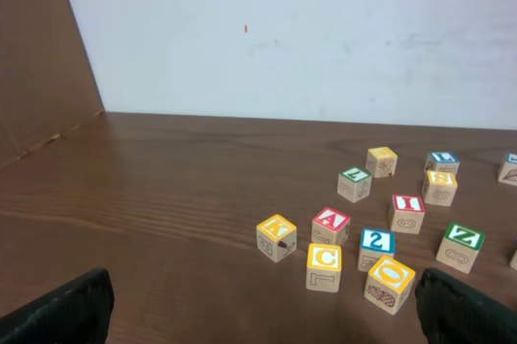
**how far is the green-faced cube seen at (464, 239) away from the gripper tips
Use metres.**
About 0.273m

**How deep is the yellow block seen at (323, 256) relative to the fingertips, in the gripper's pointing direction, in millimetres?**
About 152mm

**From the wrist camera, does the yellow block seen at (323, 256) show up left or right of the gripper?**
Right

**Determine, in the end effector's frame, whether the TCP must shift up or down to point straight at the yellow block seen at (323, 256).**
Down

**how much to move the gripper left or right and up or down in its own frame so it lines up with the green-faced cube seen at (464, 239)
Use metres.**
0.188m right; 0.109m down

